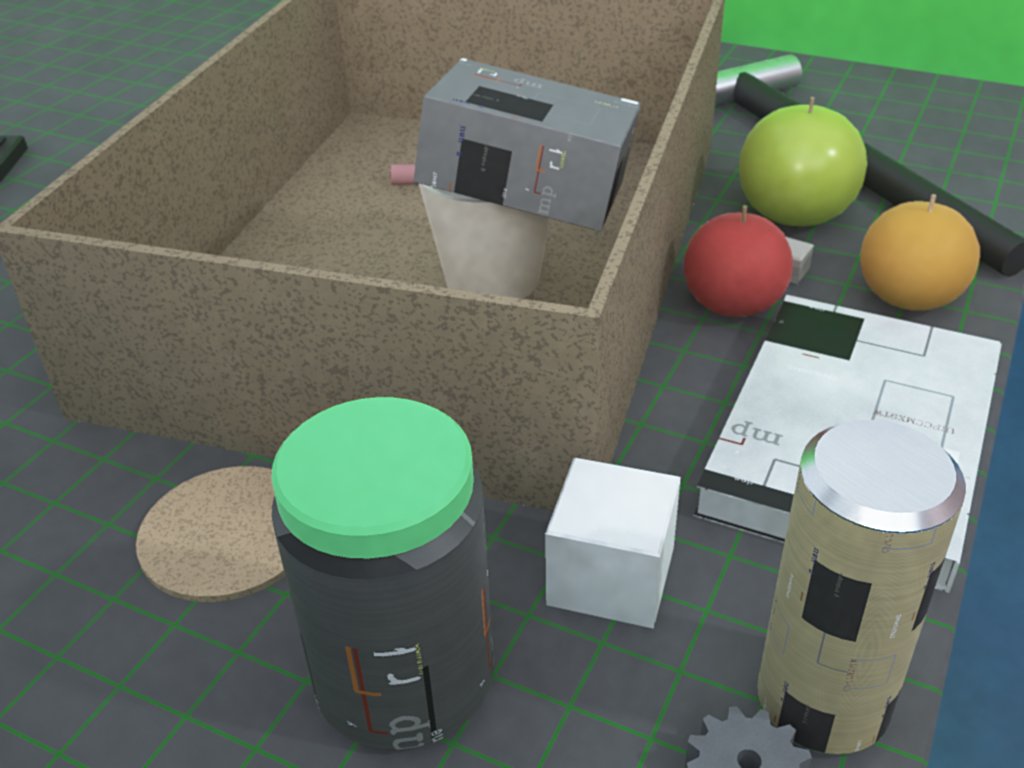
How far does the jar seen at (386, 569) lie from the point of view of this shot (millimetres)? 359mm.
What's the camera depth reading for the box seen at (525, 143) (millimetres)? 557mm.
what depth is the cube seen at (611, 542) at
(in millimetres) 446mm.
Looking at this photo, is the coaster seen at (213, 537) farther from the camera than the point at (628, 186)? No.
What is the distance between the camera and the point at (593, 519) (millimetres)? 457mm.
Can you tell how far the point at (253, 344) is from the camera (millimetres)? 516mm.
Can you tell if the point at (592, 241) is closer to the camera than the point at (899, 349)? No.
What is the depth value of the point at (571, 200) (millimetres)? 568mm.
